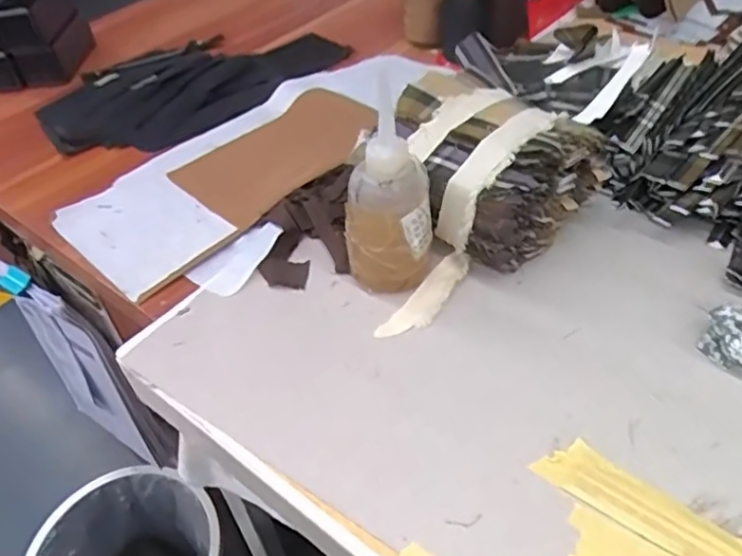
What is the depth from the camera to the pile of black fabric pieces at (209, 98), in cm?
78.0
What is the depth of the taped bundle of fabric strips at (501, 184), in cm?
52.8
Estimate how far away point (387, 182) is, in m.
0.431
